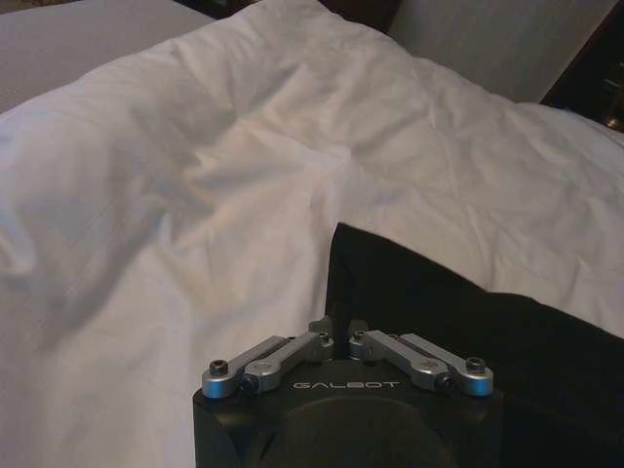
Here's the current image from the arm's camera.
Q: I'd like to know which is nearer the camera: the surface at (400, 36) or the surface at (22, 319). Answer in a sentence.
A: That would be the surface at (22, 319).
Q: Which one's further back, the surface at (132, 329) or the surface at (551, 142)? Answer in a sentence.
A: I'd go with the surface at (551, 142).
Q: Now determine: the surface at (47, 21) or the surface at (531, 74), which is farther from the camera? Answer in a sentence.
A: The surface at (531, 74) sits farther back.
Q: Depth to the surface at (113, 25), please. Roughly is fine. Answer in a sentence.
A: It's 100 centimetres away.
